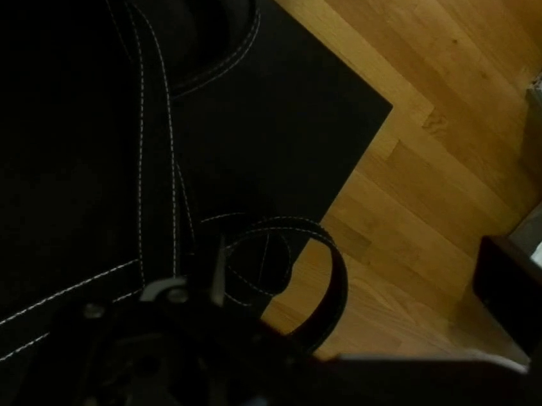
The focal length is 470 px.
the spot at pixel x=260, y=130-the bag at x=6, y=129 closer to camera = bag at x=6, y=129
